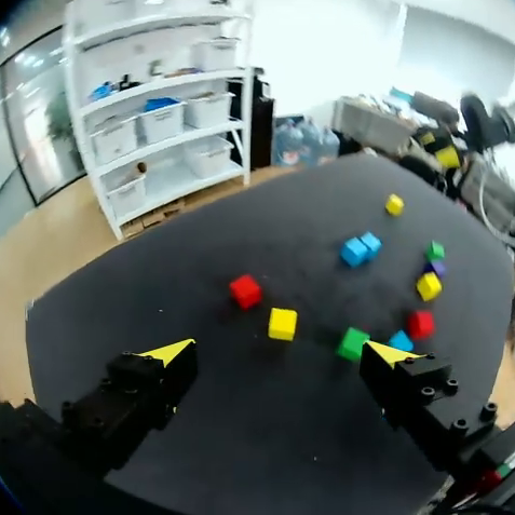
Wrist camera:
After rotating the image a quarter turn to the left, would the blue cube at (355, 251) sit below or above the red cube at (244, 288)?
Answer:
above
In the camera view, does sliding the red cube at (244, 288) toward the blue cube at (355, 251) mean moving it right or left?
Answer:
right
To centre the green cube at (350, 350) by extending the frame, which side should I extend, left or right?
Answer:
right
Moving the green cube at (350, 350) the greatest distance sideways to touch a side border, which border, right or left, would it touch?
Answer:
left
